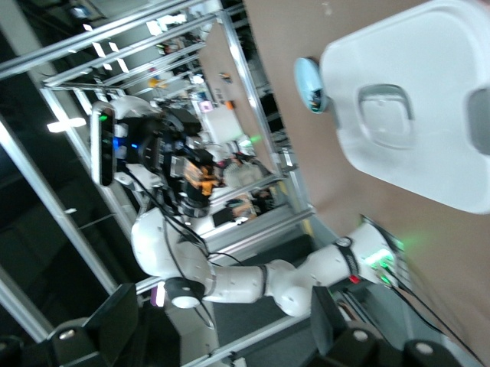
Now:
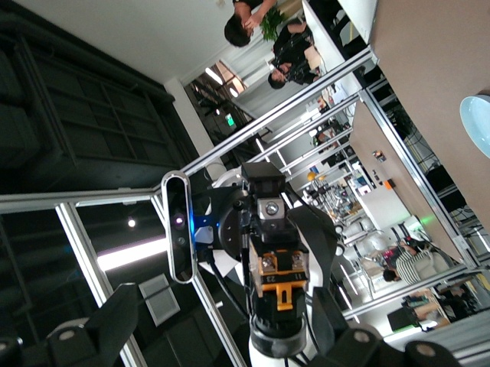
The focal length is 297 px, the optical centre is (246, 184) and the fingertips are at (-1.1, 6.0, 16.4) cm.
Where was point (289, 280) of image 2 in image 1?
[210, 180]
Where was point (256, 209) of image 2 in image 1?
[185, 142]
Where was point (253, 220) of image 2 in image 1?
[184, 148]
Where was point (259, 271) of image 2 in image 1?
[197, 176]
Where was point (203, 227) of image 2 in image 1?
[119, 146]
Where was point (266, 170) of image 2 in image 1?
[190, 118]
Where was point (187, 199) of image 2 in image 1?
[113, 125]
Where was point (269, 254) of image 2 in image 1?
[202, 167]
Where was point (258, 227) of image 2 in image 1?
[190, 153]
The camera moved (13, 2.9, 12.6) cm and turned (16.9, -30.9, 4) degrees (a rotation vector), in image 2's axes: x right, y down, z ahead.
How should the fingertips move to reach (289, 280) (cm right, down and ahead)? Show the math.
Same point in image 1: (210, 180)
Lens distortion: small
With the camera's turn undone = (210, 180) rotated by (-16.9, 30.9, -4) degrees = (385, 273)
Parallax in x = 385 - 289 = 96 px
Pixels from centre = 385 - 246 = 139 px
Depth = (focal length * move right - pixels from centre * move ahead) / parallax = (297 * 13 - 139 * 12.6) / 96 = (3861 - 1751.4) / 96 = 2109.6 / 96 = 22.0 cm
Right of the camera = (x - centre x) * depth / focal length = (289 - 246) * 22.0 / 297 = 3.2 cm
Down from the camera = (y - centre y) * depth / focal length = (280 - 184) * 22.0 / 297 = 7.1 cm
Offset = (right, down, depth) - fingertips = (3.2, 7.1, 22.0) - (-1.1, 6.0, 16.4) = (4.3, 1.1, 5.6) cm
Would closing now pinch that exact spot? no
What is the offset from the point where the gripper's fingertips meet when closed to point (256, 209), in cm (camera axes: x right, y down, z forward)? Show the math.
Same point in image 1: (185, 142)
Lens distortion: small
With the camera's turn undone = (185, 142) rotated by (-16.9, 30.9, -4) degrees = (352, 231)
Parallax in x = 352 - 256 = 96 px
Pixels from centre = 352 - 246 = 106 px
Depth = (focal length * move right - pixels from centre * move ahead) / parallax = (297 * 13 - 106 * 12.6) / 96 = (3861 - 1335.6) / 96 = 2525.4 / 96 = 26.3 cm
Right of the camera = (x - centre x) * depth / focal length = (256 - 246) * 26.3 / 297 = 0.9 cm
Down from the camera = (y - centre y) * depth / focal length = (209 - 184) * 26.3 / 297 = 2.2 cm
Offset = (right, down, depth) - fingertips = (0.9, 2.2, 26.3) - (-1.1, 6.0, 16.4) = (2.0, -3.8, 9.9) cm
Would closing now pinch that exact spot? no
